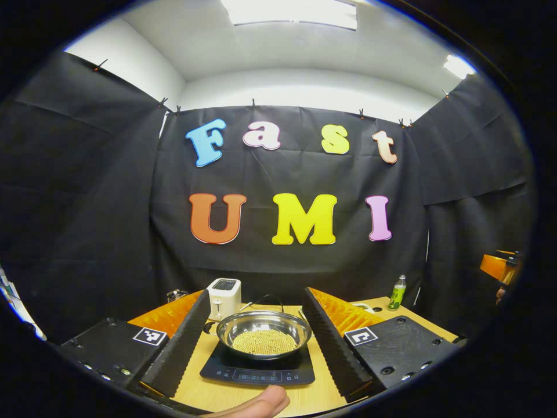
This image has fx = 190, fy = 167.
(1) From where the camera stands, is the pot at pixel (264,335) or point (195,146) closer?
(a) point (195,146) (b) the pot at pixel (264,335)
Solution: (b)
(2) For this image, determine the depth of the green bottle at pixel (397,292).
(a) 11.1 inches (b) 23.9 inches (c) 5.1 inches
Solution: (b)
(3) Checking: how far is the white toaster at pixel (224,297) from my camera right now?
(a) 77.7 inches (b) 34.5 inches (c) 51.8 inches (d) 23.0 inches
Solution: (d)
